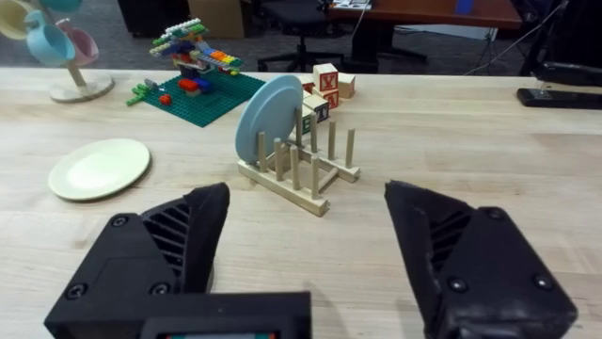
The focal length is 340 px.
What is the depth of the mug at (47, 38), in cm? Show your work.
True size ≈ 5.4 cm
Edges: (32, 54), (58, 28)
Apparent size = √((58 − 32)² + (54 − 28)²) = 37 px
Depth = focal length × true size / apparent size = 340 × 5.4 / 37 = 49.6 cm
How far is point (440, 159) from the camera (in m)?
0.444
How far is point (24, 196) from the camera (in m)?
0.403
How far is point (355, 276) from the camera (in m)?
0.318
